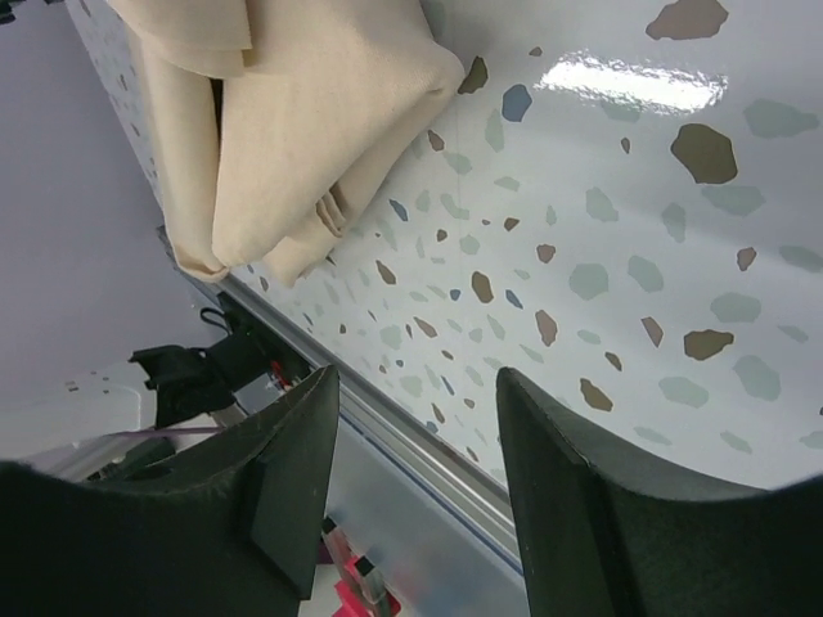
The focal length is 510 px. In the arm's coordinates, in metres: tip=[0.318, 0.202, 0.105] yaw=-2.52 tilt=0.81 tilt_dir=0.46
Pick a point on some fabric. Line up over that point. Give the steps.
Fabric: pixel (338, 82)
Where the gripper would land: (595, 244)
Gap right in the picture ≈ -0.078 m
Gap up in the picture ≈ 0.056 m
Picture right, in the arm's axes = (cos(yaw), sin(yaw)) = (cos(-2.52), sin(-2.52)) = (-0.813, -0.582)
Picture up, in the arm's axes = (-sin(yaw), cos(yaw)) = (0.582, -0.813)
Move = gap right * picture right + gap up * picture up = -0.078 * (-0.813, -0.582) + 0.056 * (0.582, -0.813) = (0.096, 0.000) m
New position = tip + move = (0.318, 0.202) + (0.096, 0.000) = (0.414, 0.202) m
Length of the move = sqrt(0.096^2 + 0.000^2) = 0.096 m
Lined up before the move (within 0.02 m)? 0.096 >= 0.02, so no
